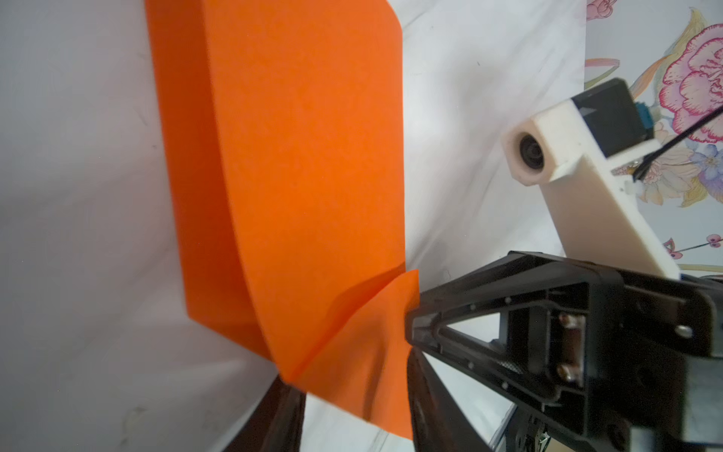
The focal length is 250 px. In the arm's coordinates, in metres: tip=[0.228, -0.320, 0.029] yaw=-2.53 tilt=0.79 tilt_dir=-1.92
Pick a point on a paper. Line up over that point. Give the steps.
Paper: at (305, 157)
Where the gripper would land: (346, 360)
Offset right in the picture ≈ -0.017 m
Offset up in the picture ≈ 0.071 m
Picture right, in the arm's axes = (cos(yaw), sin(yaw)) = (cos(-2.53), sin(-2.53)) = (-0.819, -0.574)
Picture up, in the arm's axes = (-sin(yaw), cos(yaw)) = (0.574, -0.819)
Move = offset right × picture right + offset up × picture up = -0.017 × (-0.819, -0.574) + 0.071 × (0.574, -0.819) = (0.055, -0.048) m
Goal = tip + move = (0.228, -0.320) + (0.055, -0.048) = (0.283, -0.368) m
Length of the move = √(0.055² + (-0.048)²) = 0.073 m
Lined up already (within 0.02 m)? 0.073 ≥ 0.02, so no
